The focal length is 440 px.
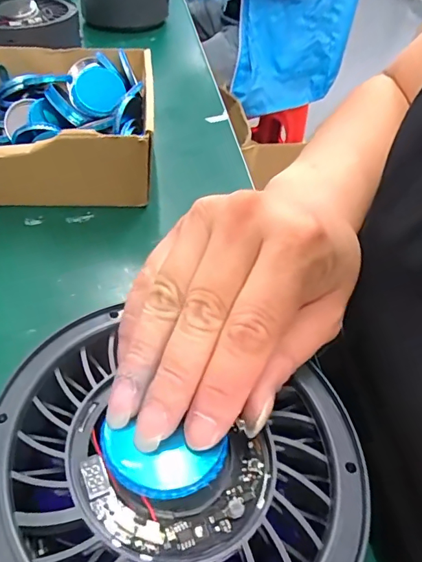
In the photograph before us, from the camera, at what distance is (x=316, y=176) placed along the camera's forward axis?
0.25 metres

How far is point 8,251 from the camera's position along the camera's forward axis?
12.52 inches

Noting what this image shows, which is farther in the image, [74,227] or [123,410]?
[74,227]

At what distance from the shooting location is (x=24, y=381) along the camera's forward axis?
0.565 ft

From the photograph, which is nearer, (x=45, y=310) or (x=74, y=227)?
(x=45, y=310)

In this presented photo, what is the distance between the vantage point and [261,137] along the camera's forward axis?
5.965 feet

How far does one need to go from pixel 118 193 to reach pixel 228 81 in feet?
3.02

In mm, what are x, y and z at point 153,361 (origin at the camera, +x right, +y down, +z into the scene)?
(-23, 31, 168)

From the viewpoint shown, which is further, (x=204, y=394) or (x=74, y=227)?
(x=74, y=227)

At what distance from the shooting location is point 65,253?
327mm

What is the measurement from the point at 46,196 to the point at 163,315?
0.746ft

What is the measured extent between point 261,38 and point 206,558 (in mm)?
1231

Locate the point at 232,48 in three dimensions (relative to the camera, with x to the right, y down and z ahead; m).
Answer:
(0.048, -0.610, 1.173)

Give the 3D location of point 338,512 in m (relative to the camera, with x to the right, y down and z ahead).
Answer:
(0.042, 0.080, 0.160)

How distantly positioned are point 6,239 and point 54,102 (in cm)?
13.9

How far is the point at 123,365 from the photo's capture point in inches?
6.68

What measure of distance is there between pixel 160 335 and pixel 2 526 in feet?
0.28

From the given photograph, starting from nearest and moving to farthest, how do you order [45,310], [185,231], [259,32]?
1. [185,231]
2. [45,310]
3. [259,32]

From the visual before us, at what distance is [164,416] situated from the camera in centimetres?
15.6

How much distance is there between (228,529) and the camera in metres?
0.15

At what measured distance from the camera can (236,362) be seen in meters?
0.16

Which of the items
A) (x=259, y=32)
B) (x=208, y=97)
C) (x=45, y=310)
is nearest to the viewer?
(x=45, y=310)

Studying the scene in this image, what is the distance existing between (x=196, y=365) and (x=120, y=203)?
235 mm
